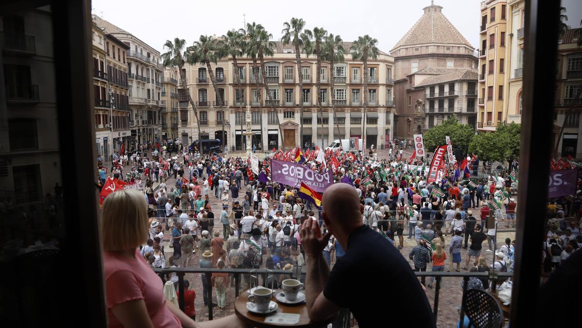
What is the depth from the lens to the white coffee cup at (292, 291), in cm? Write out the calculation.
Edge pixels: (292, 278), (292, 301)
Real size across the view ≈ 15.3 cm
Size in the image = 301 − 278 = 23 px
Focal length ≈ 420 px
Distance from the camera = focal length × real size / size in the image = 420 × 15.3 / 23 = 279.4 cm
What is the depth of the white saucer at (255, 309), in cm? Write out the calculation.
Edge pixels: (246, 309), (278, 307)
Real size across the view ≈ 20.8 cm
Size in the image = √((278 − 246)² + (309 − 307)²) = 32 px
Distance from the camera = focal length × real size / size in the image = 420 × 20.8 / 32 = 273.0 cm
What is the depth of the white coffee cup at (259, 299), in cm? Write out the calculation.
Edge pixels: (260, 286), (260, 311)
Real size across the view ≈ 16.3 cm
Size in the image = 311 − 286 = 25 px
Distance from the camera = focal length × real size / size in the image = 420 × 16.3 / 25 = 273.8 cm
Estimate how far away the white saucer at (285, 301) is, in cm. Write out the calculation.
Edge pixels: (275, 298), (305, 298)
Real size across the view ≈ 20.5 cm
Size in the image = 305 − 275 = 30 px
Distance from the camera = focal length × real size / size in the image = 420 × 20.5 / 30 = 287.0 cm
